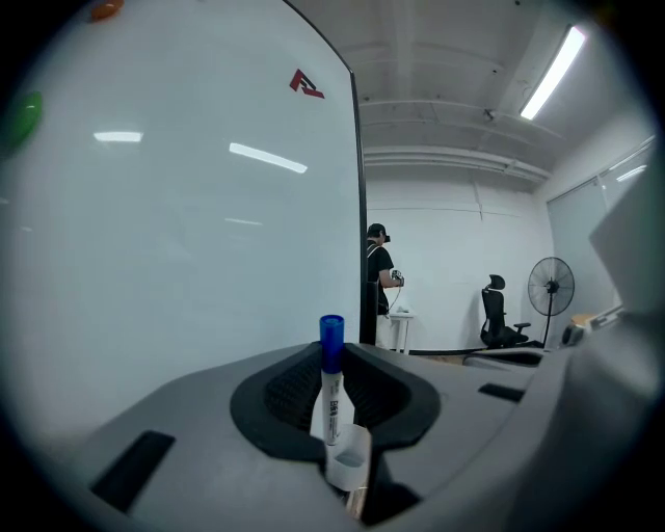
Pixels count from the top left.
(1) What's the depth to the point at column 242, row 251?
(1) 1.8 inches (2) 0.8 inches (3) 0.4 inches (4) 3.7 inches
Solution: 4
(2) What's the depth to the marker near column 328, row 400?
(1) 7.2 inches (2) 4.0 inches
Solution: 2
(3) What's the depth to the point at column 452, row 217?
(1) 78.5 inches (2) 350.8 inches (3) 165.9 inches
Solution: 1
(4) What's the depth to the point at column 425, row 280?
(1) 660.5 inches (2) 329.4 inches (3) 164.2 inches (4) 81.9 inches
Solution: 4
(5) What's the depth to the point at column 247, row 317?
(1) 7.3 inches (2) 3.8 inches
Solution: 2
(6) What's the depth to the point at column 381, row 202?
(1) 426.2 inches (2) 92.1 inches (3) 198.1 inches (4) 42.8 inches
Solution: 2
